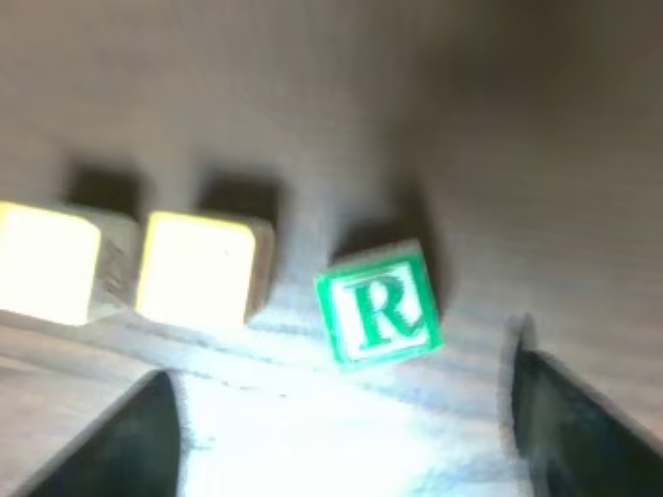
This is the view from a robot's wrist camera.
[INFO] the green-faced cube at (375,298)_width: 1.2 inches.
